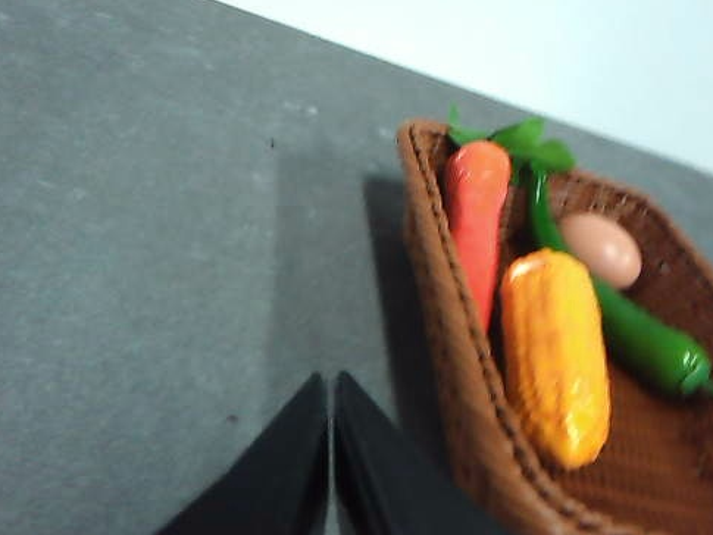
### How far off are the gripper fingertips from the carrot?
0.263 metres

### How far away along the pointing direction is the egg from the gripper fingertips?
0.283 metres

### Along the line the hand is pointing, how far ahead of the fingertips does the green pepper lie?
0.210 metres

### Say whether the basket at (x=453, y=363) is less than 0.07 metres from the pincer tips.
nope

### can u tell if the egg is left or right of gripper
right

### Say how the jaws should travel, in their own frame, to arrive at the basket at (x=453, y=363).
right 0.045 metres, down 0.065 metres, forward 0.113 metres

